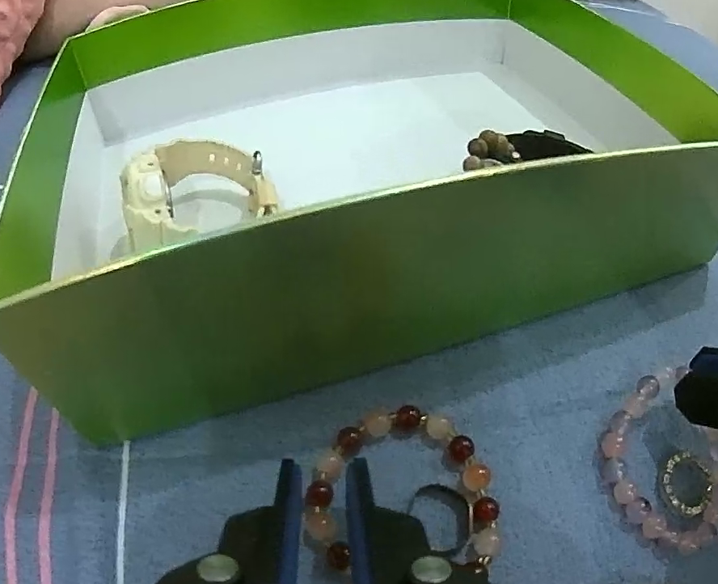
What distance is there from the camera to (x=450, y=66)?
0.994ft

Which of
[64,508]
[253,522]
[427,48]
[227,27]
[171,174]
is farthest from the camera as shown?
[427,48]

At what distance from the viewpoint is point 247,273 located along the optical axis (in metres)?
0.108

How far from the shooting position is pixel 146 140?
0.259 metres

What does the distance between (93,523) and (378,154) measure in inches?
7.97

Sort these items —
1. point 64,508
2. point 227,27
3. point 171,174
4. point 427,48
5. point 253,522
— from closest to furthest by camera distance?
point 253,522, point 64,508, point 171,174, point 227,27, point 427,48

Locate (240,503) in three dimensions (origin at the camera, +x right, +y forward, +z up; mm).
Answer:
(-34, 131, -60)

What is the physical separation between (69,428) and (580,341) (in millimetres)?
184

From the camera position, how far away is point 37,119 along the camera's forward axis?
0.489ft

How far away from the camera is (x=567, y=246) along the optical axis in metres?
0.143

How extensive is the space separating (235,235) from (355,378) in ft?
0.247

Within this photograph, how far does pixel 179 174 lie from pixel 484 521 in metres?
0.184

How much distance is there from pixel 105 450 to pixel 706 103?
27.9cm

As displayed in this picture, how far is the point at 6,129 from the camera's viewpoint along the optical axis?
285mm

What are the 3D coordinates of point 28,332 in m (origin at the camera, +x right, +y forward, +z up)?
(-0.075, 0.095, -0.007)

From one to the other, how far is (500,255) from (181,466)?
0.370ft

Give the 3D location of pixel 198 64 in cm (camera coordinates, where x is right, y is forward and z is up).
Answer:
(-8.6, 24.8, 13.0)

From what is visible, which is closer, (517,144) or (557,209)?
(557,209)

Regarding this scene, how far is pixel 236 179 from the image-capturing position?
21.2 cm

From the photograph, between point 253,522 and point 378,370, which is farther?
point 378,370

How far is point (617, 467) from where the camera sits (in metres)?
0.137

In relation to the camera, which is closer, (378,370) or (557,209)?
(557,209)

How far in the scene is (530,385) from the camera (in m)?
0.157
